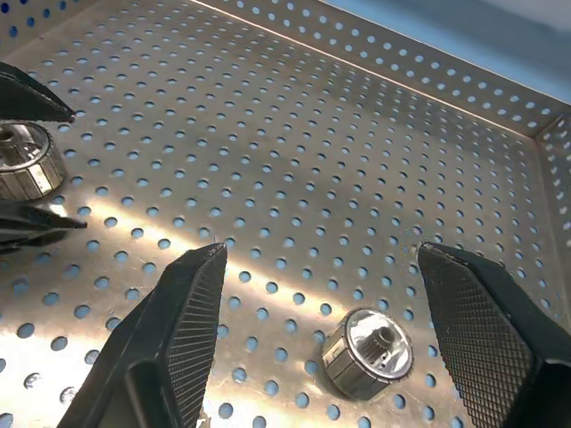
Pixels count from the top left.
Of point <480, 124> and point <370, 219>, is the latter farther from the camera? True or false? False
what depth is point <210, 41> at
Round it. 34 cm
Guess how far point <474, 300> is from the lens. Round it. 8 cm
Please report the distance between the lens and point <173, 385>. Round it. 6 cm
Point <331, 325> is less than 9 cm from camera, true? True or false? False
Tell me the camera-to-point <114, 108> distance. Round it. 26 cm
